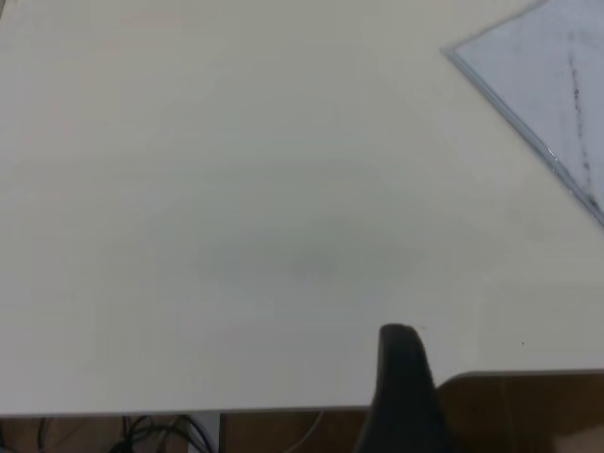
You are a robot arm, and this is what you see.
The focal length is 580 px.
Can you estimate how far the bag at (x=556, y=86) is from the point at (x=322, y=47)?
0.236 metres

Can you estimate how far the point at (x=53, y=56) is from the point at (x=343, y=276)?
0.378 metres

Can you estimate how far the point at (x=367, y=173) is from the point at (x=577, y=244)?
0.192 metres

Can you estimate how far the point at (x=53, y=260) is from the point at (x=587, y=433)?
1.108 metres

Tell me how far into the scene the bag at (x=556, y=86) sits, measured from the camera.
0.573 metres

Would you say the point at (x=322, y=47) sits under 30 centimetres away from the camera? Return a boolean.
false

